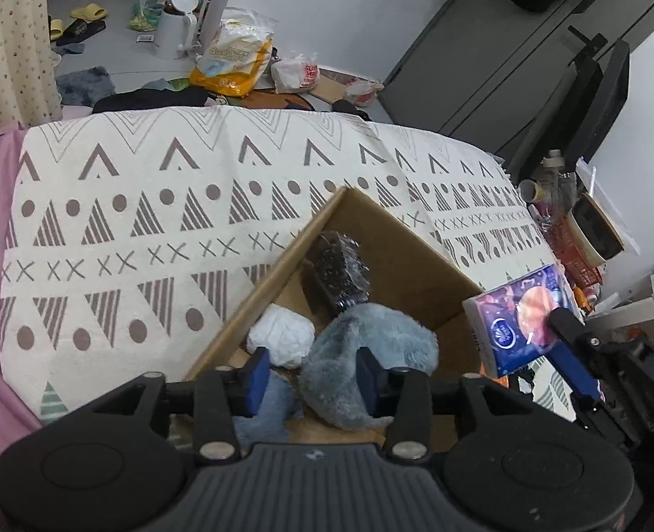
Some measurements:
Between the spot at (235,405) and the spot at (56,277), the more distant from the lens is the spot at (56,277).
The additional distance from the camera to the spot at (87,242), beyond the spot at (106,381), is four centimetres.
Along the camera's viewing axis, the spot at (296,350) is twenty-two centimetres out.
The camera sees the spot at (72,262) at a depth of twenty centimetres.
